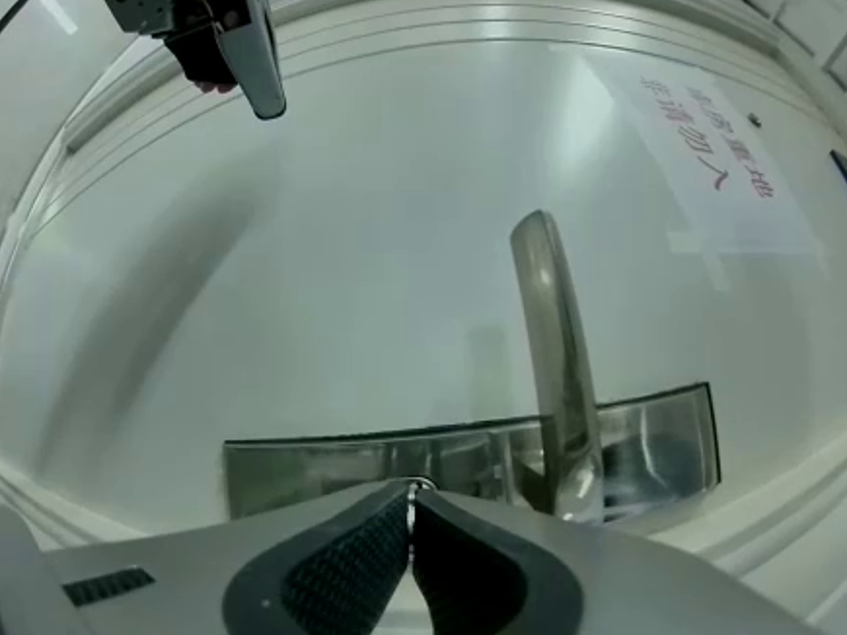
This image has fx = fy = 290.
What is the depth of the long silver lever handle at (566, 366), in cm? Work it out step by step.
Actual span ≈ 2.0 cm
Opposite edges: (537, 370), (589, 363)
Span in the image = √((589 - 537)² + (370 - 363)²) = 52 px
Distance = focal length × actual span / span in the image = 290 × 2.0 / 52 = 11.2 cm
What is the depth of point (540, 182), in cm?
20.4
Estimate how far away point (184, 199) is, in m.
0.246
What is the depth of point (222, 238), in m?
0.223
